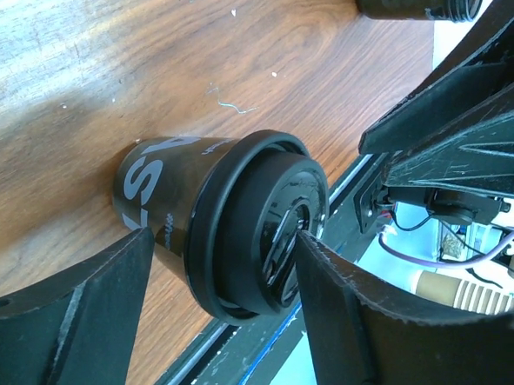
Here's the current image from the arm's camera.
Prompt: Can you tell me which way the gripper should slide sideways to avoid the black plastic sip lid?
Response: left

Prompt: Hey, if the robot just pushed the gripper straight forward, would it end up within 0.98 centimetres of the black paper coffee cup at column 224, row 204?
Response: no

